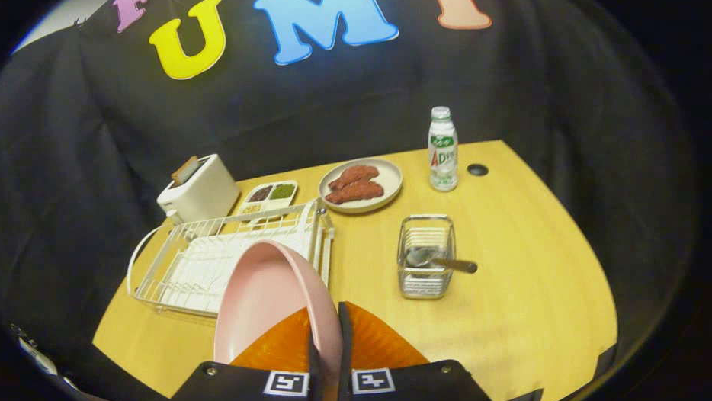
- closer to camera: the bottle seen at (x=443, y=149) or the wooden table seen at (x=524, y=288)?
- The wooden table
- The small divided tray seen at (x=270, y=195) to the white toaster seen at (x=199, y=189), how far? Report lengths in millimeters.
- 192 mm
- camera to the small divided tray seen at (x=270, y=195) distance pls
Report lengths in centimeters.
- 64.0 cm
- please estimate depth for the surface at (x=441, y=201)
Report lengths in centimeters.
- 50.4 cm
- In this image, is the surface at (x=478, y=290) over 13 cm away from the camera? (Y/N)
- Y
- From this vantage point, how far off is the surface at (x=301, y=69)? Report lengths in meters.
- 0.582 m
